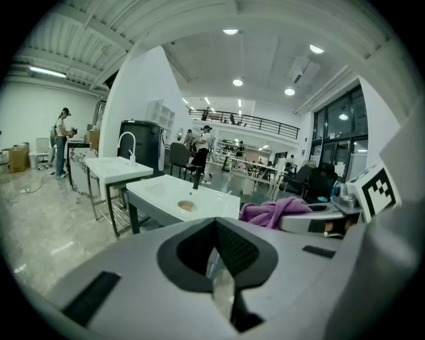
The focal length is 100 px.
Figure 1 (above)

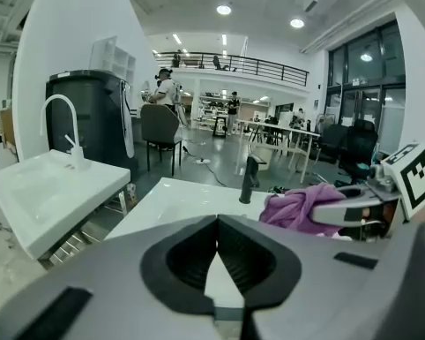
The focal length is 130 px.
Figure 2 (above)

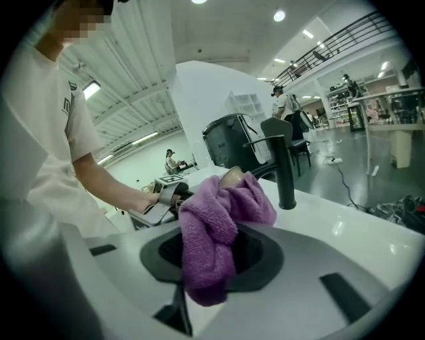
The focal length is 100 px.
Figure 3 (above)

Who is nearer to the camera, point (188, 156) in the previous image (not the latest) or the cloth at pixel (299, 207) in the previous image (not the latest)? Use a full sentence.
In the comparison between point (188, 156) in the previous image (not the latest) and the cloth at pixel (299, 207) in the previous image (not the latest), the closer to the camera is the cloth at pixel (299, 207) in the previous image (not the latest).
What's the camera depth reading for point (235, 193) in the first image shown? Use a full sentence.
The distance between the lens and point (235, 193) in the first image shown is 2.09 m.
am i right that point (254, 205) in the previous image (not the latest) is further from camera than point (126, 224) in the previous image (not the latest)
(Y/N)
Y
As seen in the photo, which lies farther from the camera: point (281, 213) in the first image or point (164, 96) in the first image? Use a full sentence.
Measured from the camera, the farther of point (281, 213) in the first image and point (164, 96) in the first image is point (164, 96) in the first image.
